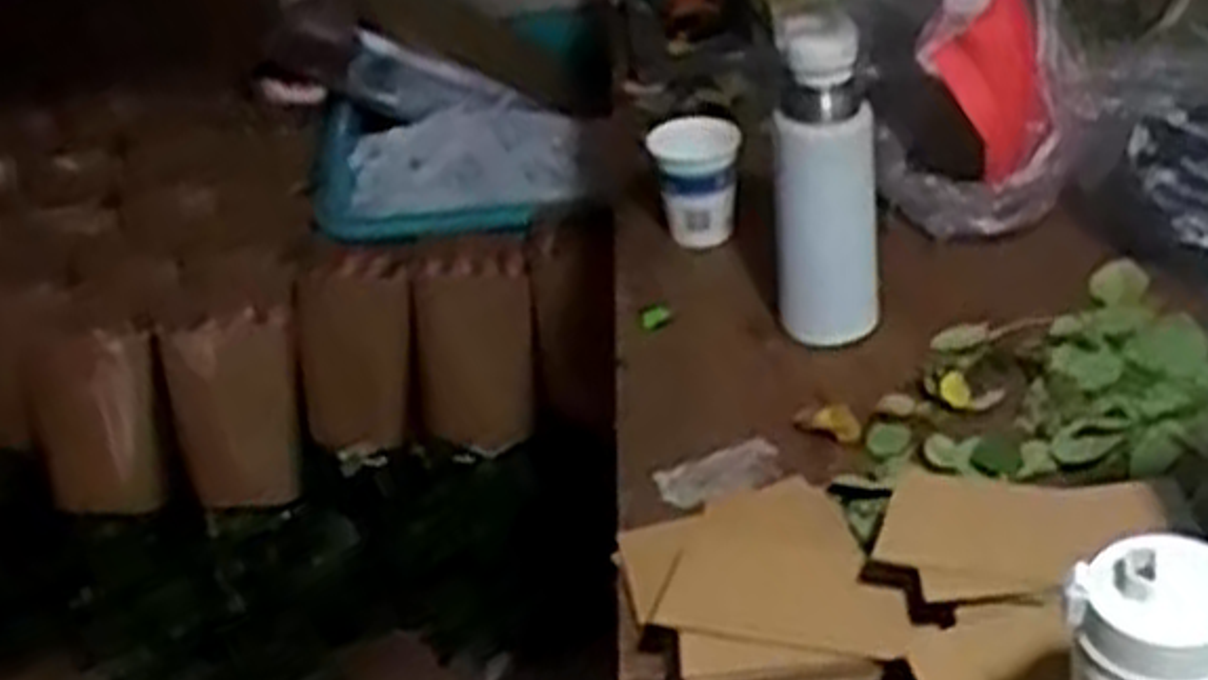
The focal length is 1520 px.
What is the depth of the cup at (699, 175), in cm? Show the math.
Endpoints: (693, 115), (693, 250)
Actual span ~ 11.1 cm
Span in the image = 250 - 115 = 135 px
Distance from the camera = focal length * actual span / span in the image = 1520 * 11.1 / 135 = 125.0 cm
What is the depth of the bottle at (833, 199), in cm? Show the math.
Endpoints: (821, 12), (829, 347)
Actual span ~ 23.9 cm
Span in the image = sqrt((829 - 821)**2 + (347 - 12)**2) = 335 px
Distance from the camera = focal length * actual span / span in the image = 1520 * 23.9 / 335 = 108.4 cm
